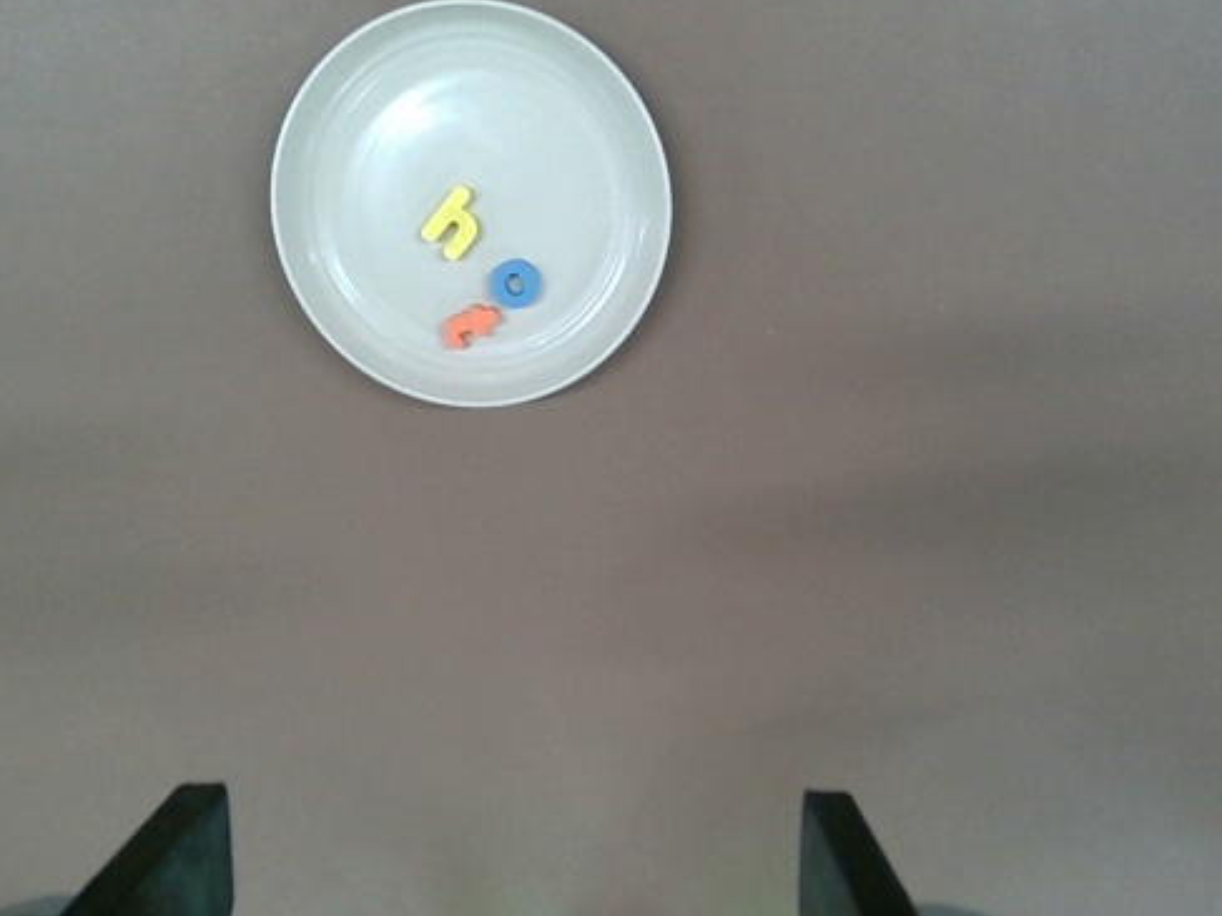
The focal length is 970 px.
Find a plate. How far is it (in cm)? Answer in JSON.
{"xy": [472, 116], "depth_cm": 48.5}
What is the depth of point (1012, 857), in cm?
64.2
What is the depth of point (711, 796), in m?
0.62
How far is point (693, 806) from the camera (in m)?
0.63
